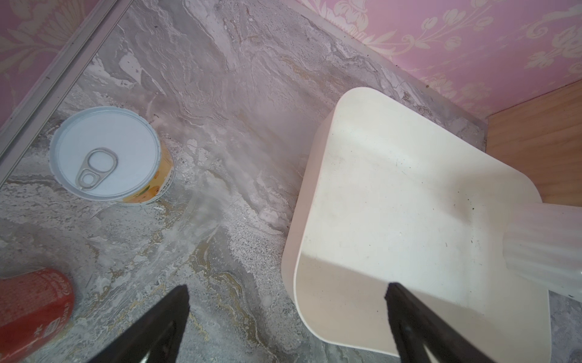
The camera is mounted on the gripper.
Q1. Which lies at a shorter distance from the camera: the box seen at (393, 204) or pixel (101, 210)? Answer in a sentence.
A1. When the box seen at (393, 204) and pixel (101, 210) are compared by distance to the camera, the closer is pixel (101, 210).

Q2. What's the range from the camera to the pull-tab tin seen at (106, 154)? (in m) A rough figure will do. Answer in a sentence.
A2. The pull-tab tin seen at (106, 154) is at a depth of 0.17 m.

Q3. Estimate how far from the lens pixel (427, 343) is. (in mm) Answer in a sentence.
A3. From the viewpoint of this photo, pixel (427, 343) is 69 mm away.

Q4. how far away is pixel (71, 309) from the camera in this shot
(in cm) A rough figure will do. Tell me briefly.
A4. The distance from the camera to pixel (71, 309) is 18 cm.

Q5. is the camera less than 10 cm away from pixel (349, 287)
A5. No

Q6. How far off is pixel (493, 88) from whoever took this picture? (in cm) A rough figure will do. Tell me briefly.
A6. The z-distance from the camera to pixel (493, 88) is 38 cm.

